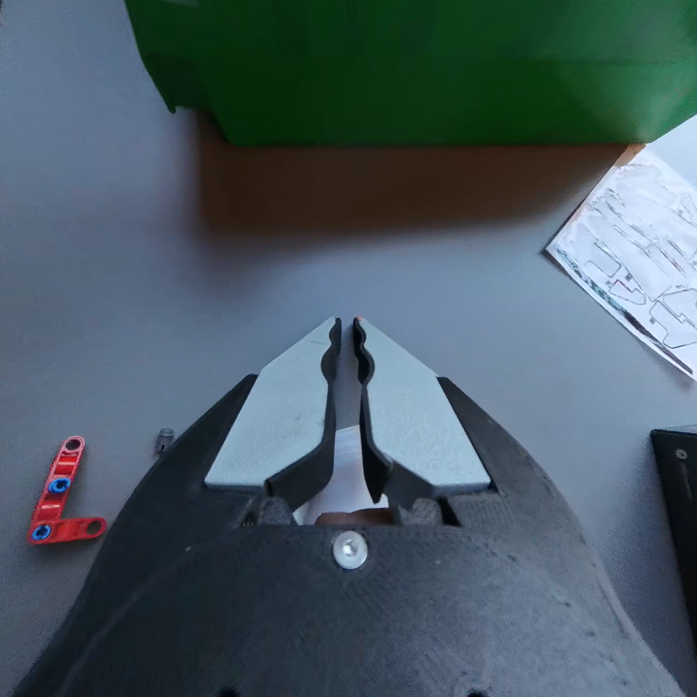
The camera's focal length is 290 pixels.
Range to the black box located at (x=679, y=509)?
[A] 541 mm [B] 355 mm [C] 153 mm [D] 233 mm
C
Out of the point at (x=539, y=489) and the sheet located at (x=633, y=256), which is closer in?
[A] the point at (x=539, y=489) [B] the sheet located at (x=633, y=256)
A
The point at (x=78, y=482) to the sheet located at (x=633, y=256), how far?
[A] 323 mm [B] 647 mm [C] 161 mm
A
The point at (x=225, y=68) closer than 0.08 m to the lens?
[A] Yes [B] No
B
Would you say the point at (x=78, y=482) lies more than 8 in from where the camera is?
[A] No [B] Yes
A
